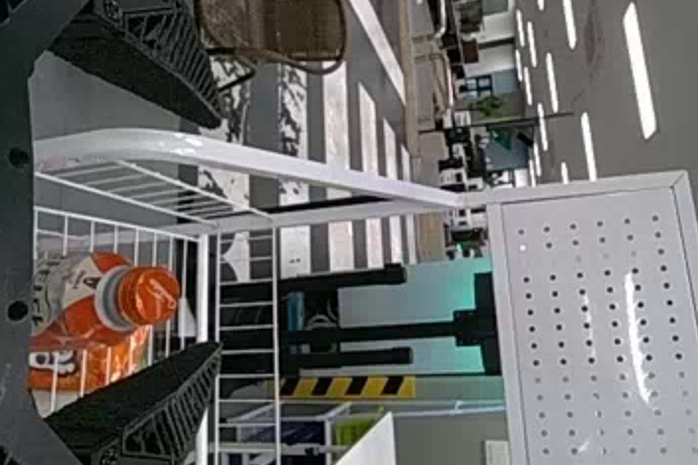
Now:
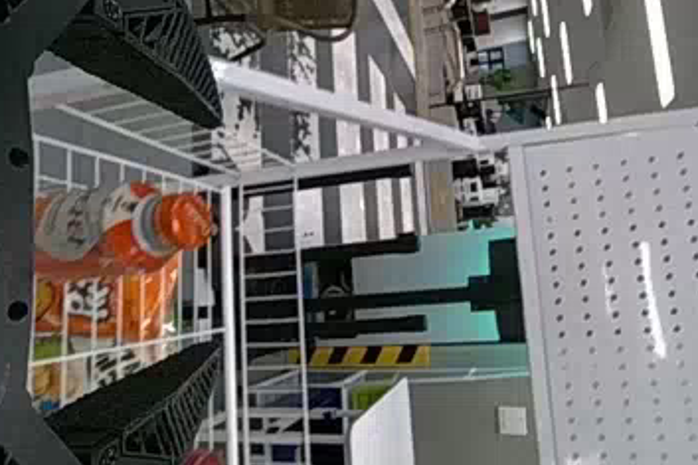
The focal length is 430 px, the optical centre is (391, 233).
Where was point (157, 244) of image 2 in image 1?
[119, 321]
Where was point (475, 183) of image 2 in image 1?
[463, 209]
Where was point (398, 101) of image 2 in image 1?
[387, 127]
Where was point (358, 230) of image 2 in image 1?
[346, 256]
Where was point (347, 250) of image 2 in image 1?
[332, 280]
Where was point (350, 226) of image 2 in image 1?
[338, 252]
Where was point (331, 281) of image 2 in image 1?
[317, 310]
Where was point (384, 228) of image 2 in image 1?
[372, 253]
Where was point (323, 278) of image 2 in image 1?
[309, 305]
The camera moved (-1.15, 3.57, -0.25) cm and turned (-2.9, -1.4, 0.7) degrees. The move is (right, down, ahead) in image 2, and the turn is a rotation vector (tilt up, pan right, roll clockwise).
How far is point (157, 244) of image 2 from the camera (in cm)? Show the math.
In image 1: (119, 321)
Lens distortion: small
Without the rotation = (119, 321) rotated by (2.9, 1.4, -0.7) degrees = (137, 301)
Disparity in y = 301 - 244 = 57 px
Pixels from centre = 301 - 233 = 68 px
Depth = (focal length * move down - pixels from centre * move ahead) / disparity = (430 * 3.57 - 68 * (-0.25)) / 57 = (1535.1 - (-17)) / 57 = 1552.1 / 57 = 27.2 cm
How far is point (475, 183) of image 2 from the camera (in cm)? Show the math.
In image 1: (463, 209)
Lens distortion: small
Without the rotation = (463, 209) rotated by (2.9, 1.4, -0.7) degrees = (474, 186)
Disparity in y = 186 - 183 = 3 px, too small to triangulate
Estimated depth: about 952.6 cm
